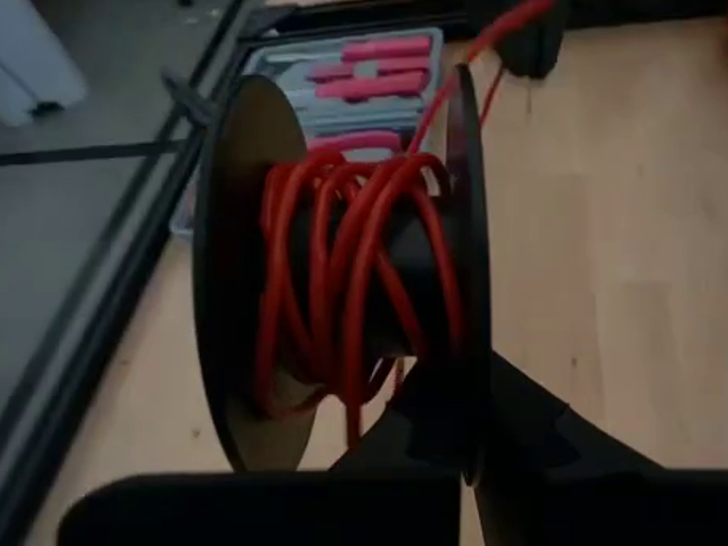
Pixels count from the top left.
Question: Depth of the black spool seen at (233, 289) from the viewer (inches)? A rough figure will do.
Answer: 4

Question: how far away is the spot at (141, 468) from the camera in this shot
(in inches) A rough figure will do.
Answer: 14

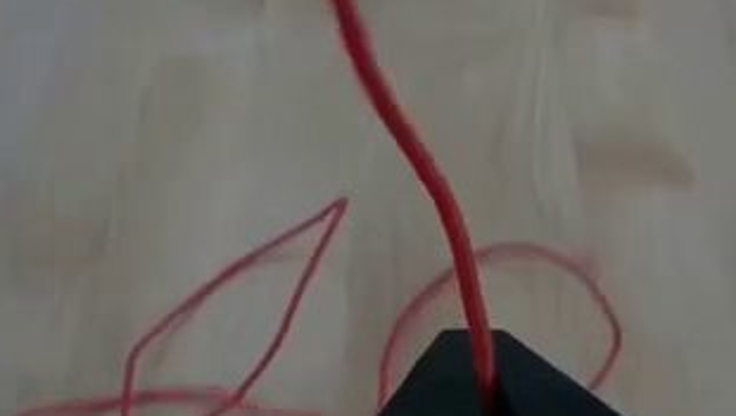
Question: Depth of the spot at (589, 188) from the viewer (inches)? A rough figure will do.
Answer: 11

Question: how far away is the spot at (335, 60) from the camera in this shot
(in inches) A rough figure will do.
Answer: 13

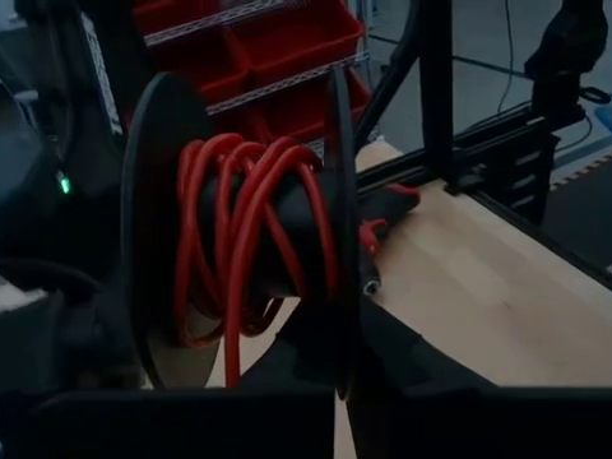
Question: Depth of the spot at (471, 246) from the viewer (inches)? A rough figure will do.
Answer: 20

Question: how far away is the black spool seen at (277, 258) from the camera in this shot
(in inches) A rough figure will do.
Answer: 4

